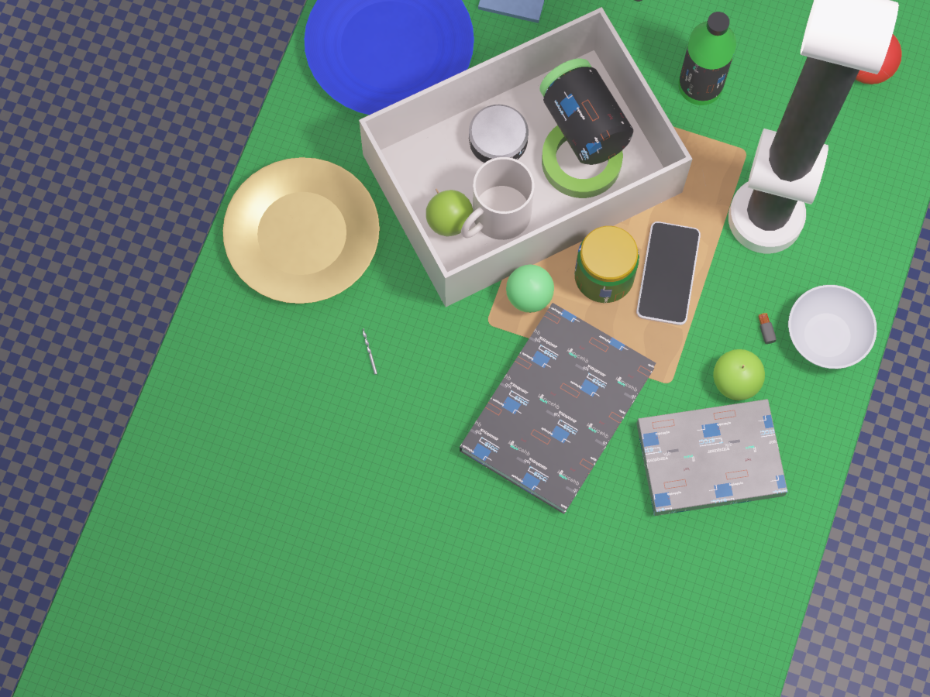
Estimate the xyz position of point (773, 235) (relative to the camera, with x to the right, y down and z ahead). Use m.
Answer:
(0.432, -0.159, 2.685)

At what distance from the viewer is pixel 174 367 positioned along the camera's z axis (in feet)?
8.717

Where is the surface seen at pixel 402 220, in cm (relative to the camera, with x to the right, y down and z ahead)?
(-8.7, -18.0, 268.9)

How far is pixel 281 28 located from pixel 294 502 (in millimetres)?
1427

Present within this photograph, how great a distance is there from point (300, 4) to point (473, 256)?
4.067ft

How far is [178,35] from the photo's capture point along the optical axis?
3744 millimetres

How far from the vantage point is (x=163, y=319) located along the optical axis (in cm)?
356.6

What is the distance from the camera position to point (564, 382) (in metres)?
2.628

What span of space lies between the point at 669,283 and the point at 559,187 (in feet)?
0.684

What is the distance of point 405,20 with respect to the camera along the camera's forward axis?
2.817 m

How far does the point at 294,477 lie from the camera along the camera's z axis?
2610mm

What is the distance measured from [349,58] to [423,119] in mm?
161

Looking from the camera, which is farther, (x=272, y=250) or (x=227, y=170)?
(x=227, y=170)

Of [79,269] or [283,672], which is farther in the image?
[79,269]

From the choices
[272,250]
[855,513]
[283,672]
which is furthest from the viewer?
[855,513]

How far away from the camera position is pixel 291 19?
375.6 cm

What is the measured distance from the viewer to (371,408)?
2.641 meters
